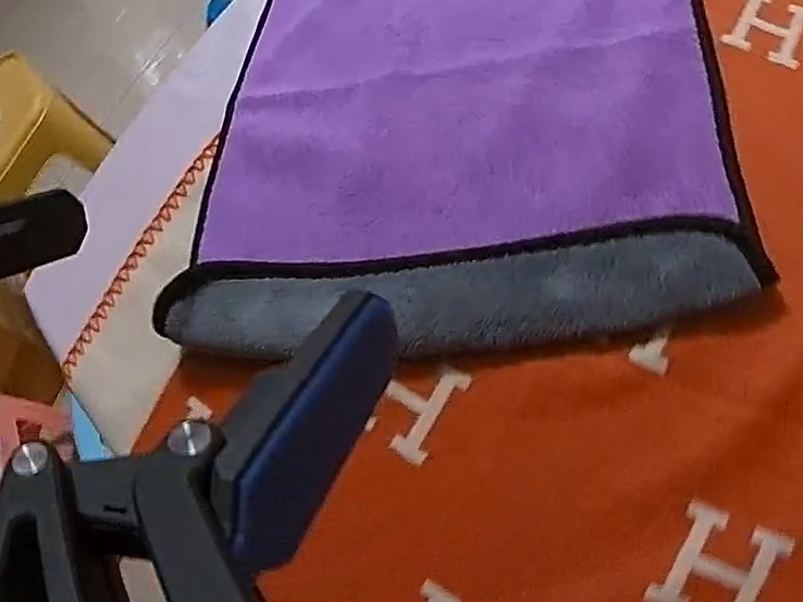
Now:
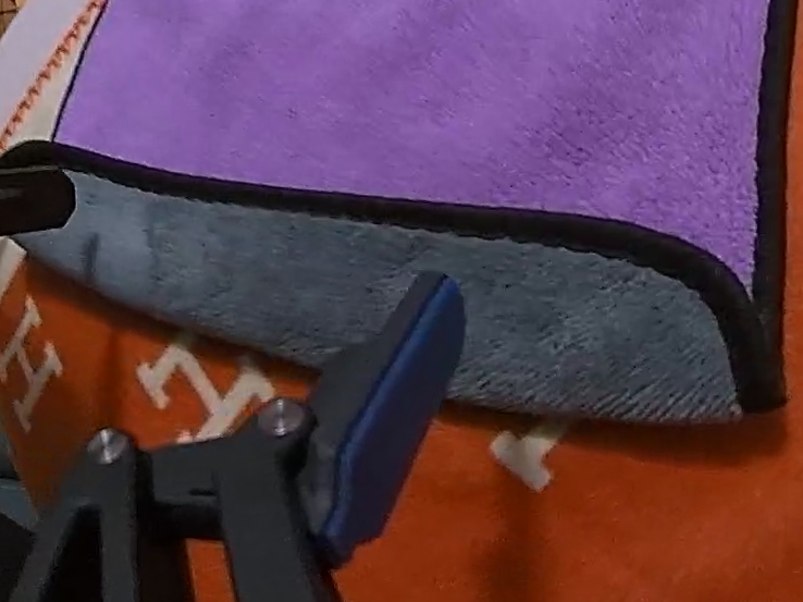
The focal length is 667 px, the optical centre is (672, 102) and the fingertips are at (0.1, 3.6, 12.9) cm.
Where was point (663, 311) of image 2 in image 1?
[709, 249]
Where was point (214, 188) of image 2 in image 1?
[398, 263]
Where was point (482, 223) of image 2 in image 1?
[595, 236]
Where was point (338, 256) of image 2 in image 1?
[508, 278]
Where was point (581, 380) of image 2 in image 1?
[677, 293]
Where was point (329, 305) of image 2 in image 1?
[512, 305]
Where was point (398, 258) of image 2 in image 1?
[550, 268]
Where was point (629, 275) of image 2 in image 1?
[686, 238]
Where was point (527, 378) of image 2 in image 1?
[648, 302]
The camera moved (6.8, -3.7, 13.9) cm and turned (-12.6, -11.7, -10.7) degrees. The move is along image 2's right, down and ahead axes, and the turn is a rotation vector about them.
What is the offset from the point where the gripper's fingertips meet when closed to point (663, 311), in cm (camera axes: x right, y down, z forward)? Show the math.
Same point in image 1: (709, 249)
Lens distortion: small
With the camera's turn undone = (709, 249) rotated by (12.6, 11.7, 10.7) degrees = (831, 120)
Parallax in y = 120 - 311 = -191 px
Pixels from centre = 120 - 102 = 18 px
Depth = (focal length · move down - pixels from centre · move ahead) / parallax = (667 · (-3.7) - 18 · 13.9) / (-191) = (-2467.9 - 250.2) / (-191) = -2718.1 / (-191) = 14.2 cm
Right of the camera ≈ -0.2 cm
Down from the camera ≈ 4.6 cm
From the fingertips = (right, down, depth) - fingertips = (-0.2, 4.6, 14.2) - (0.1, 3.6, 12.9) = (-0.3, 1.0, 1.3) cm
Between the fingers? maybe
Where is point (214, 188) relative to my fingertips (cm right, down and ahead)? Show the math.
Same point in image 1: (398, 263)
Lens distortion: too large to triangulate
Estimated depth ≈ 16.5 cm
Right of the camera ≈ -13.8 cm
Down from the camera ≈ 2.6 cm
From the fingertips = (right, down, depth) - fingertips = (-13.8, 2.6, 16.5) - (0.1, 3.6, 12.9) = (-13.9, -1.0, 3.6) cm
Between the fingers? no
